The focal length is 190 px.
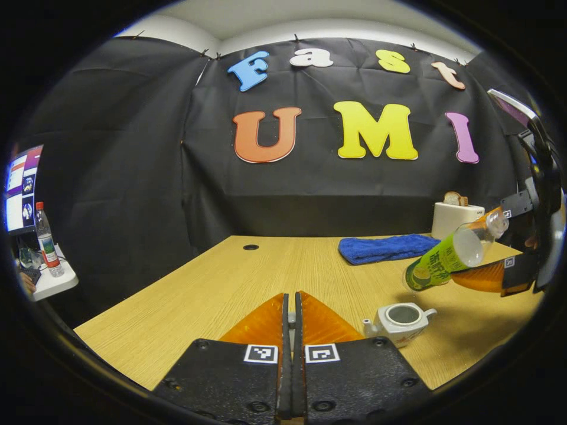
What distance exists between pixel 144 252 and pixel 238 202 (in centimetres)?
46.7

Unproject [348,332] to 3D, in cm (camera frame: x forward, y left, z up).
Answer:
(8.0, -3.5, -7.5)

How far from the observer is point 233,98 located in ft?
2.394

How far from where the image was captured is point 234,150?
742mm

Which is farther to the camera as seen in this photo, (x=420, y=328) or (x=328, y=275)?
(x=328, y=275)

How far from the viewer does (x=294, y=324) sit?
0.320 ft

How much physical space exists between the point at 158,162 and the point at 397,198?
38.03 inches

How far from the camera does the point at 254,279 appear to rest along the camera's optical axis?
381 millimetres

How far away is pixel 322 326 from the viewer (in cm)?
9.1

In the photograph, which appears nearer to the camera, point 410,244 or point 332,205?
point 410,244

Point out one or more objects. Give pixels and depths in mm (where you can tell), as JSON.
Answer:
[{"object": "towel", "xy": [387, 248], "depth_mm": 433}, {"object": "tilted water bottle", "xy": [446, 255]}, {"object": "open teapot", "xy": [402, 320]}]

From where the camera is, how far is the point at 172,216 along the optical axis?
0.721 m

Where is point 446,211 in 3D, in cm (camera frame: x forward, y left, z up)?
(45.5, -54.4, 0.7)

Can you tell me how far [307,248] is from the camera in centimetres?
57.7

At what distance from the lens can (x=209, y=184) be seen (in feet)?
2.516

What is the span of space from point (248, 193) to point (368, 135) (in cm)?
53.8

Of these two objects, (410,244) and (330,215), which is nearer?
(410,244)

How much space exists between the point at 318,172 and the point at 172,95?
32.89 inches
